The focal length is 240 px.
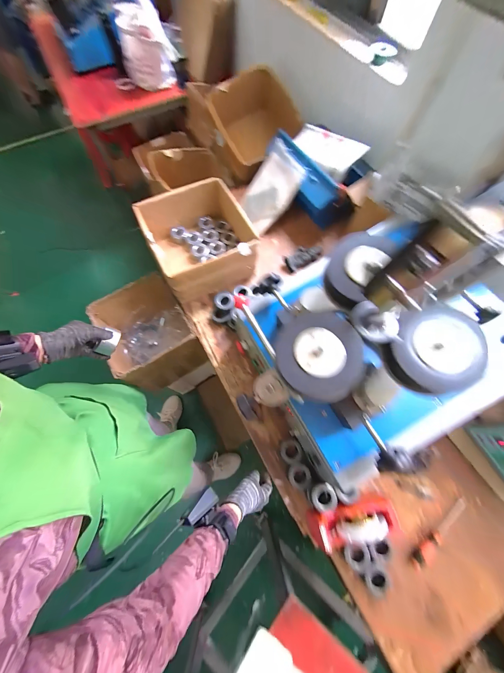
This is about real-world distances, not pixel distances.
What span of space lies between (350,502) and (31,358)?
74.8 centimetres

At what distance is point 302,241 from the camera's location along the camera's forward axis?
1002 mm

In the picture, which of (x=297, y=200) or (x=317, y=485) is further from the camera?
(x=297, y=200)

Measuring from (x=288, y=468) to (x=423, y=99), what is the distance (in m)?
1.11

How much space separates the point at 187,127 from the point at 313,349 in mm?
1596

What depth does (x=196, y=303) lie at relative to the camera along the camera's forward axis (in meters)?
0.86

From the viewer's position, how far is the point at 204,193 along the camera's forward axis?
2.790 ft

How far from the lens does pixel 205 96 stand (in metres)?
1.06

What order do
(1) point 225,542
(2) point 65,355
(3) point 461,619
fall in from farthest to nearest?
(3) point 461,619 > (2) point 65,355 > (1) point 225,542

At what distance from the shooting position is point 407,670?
53.4cm

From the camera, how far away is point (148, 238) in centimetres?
73.2

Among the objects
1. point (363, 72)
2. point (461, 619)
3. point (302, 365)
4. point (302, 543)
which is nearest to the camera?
point (302, 365)

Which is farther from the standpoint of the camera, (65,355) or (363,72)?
(363,72)

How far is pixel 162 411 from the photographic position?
4.177 ft

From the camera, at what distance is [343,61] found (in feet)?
2.62

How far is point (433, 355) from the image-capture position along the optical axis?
351mm

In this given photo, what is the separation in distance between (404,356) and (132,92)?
1.72 metres

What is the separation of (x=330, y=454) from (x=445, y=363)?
0.33 meters

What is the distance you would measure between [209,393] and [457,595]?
111.4 centimetres

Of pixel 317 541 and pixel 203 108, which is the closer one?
pixel 317 541

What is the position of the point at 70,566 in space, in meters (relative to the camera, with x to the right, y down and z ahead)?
(-0.235, 0.297, 0.309)

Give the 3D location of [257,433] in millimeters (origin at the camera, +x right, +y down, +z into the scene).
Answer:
(17, 288, 714)

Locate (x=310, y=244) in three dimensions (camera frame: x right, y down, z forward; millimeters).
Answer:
(243, -381, 996)
